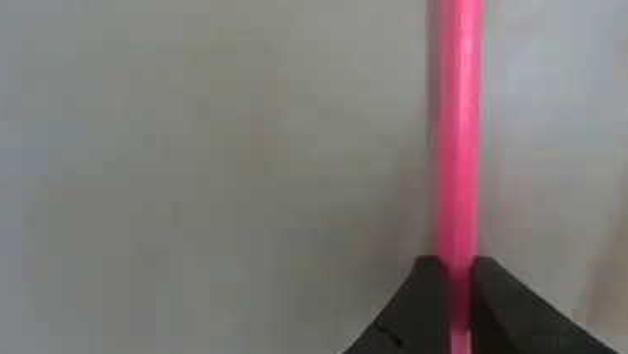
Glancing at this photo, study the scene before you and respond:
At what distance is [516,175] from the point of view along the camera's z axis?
0.344 feet

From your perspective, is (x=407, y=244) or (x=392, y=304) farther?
(x=407, y=244)

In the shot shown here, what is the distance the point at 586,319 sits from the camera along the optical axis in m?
0.111

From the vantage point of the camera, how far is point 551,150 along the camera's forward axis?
104 mm

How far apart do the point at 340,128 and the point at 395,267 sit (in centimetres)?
3.0

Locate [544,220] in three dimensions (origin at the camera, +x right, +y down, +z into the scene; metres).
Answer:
(0.048, 0.009, 0.107)

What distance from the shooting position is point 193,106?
3.97 inches

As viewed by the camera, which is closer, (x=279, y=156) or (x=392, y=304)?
(x=392, y=304)

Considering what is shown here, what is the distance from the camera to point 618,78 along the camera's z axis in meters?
0.102

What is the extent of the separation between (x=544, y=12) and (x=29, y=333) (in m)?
0.113

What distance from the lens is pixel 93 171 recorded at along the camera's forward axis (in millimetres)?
102

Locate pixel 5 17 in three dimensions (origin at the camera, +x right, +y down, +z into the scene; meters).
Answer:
(-0.050, -0.026, 0.098)

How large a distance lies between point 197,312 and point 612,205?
3.41 inches

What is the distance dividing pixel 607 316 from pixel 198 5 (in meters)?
0.104

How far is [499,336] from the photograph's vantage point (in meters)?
0.070

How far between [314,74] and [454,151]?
0.030m

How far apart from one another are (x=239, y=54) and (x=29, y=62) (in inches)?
1.34

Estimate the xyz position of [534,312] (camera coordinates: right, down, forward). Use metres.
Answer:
(0.032, 0.020, 0.075)

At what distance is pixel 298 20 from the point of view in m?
0.099

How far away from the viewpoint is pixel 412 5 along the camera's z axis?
0.099m

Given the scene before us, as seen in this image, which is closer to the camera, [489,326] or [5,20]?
[489,326]
